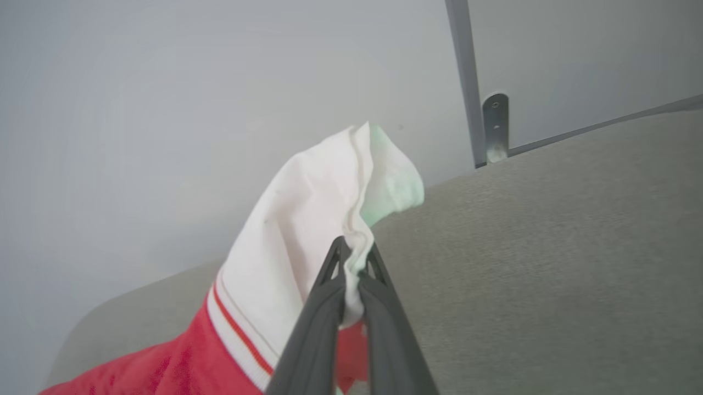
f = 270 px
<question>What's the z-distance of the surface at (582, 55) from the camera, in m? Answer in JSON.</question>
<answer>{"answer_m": 0.365}</answer>
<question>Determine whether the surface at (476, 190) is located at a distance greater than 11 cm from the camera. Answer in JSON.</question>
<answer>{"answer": true}</answer>
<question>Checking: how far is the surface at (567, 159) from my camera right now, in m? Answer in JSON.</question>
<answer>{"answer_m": 0.247}</answer>
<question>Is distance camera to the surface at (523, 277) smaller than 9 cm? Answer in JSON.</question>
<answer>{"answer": false}</answer>
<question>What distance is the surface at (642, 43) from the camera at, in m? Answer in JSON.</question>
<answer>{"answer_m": 0.351}</answer>
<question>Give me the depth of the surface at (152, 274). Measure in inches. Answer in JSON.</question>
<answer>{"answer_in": 26.3}</answer>
